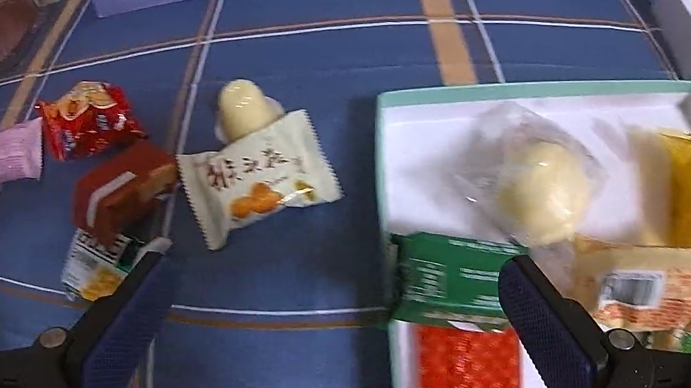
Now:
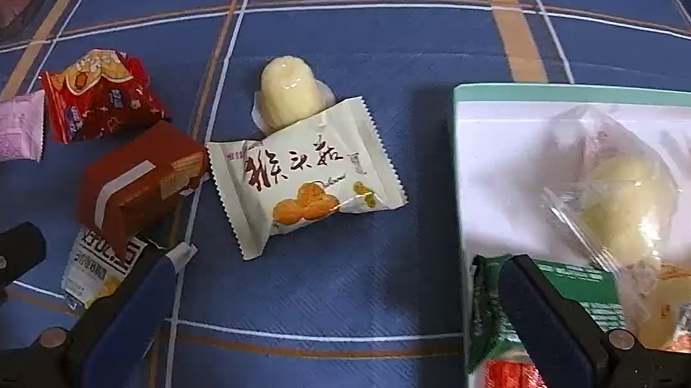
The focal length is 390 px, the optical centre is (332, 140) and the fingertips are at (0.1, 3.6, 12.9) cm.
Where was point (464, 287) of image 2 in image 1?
[383, 262]
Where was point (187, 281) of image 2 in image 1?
[164, 270]
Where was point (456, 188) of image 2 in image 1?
[380, 182]
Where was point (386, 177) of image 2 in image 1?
[323, 175]
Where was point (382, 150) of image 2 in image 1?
[320, 153]
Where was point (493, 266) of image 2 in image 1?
[407, 243]
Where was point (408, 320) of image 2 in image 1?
[347, 295]
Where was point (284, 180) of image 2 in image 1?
[238, 181]
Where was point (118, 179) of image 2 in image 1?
[104, 187]
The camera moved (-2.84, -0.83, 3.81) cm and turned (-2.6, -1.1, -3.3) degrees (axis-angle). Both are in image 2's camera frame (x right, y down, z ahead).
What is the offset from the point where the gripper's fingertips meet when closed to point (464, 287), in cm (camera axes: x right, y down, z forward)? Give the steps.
In image 1: (383, 262)
Lens distortion: too large to triangulate
Depth: about 15.2 cm
Right of the camera: about 5.7 cm
Down from the camera: about 6.3 cm
Offset = (right, down, depth) - fingertips = (5.7, 6.3, 15.2) - (0.1, 3.6, 12.9) = (5.6, 2.7, 2.3) cm
Is that point where the fingertips would close? no
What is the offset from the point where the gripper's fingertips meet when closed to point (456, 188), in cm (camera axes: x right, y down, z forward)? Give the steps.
In image 1: (380, 182)
Lens distortion: too large to triangulate
Depth: about 16.7 cm
Right of the camera: about 5.6 cm
Down from the camera: about 2.2 cm
Offset = (right, down, depth) - fingertips = (5.6, 2.2, 16.7) - (0.1, 3.6, 12.9) = (5.5, -1.4, 3.8) cm
Is that point where the fingertips would close? no
